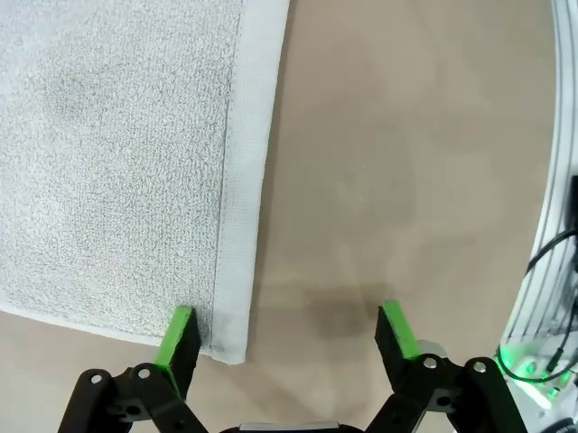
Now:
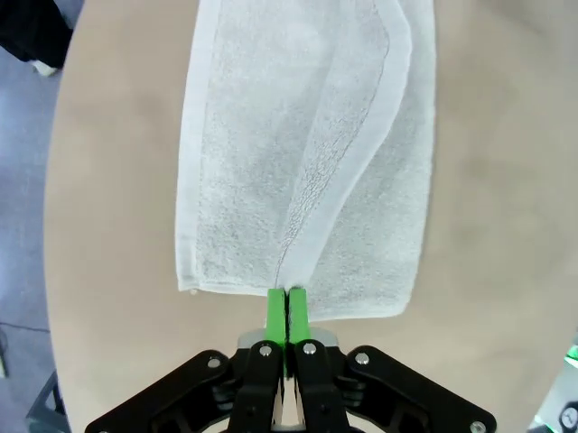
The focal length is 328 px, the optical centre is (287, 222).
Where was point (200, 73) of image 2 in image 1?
out of view
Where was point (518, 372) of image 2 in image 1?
out of view
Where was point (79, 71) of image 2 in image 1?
out of view
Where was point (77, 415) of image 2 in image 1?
out of view
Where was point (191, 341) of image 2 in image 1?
out of view
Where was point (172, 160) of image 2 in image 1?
out of view
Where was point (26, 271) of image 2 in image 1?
out of view
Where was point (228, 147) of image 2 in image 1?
out of view
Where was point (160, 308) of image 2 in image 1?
out of view
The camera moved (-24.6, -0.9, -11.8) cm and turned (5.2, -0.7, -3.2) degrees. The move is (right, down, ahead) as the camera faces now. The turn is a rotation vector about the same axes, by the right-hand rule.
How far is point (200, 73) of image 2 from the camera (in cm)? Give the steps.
In image 1: out of view, so can't triangulate
Depth ≈ 22.0 cm
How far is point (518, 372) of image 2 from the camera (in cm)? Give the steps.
In image 1: out of view, so can't triangulate
Depth ≈ 28.1 cm
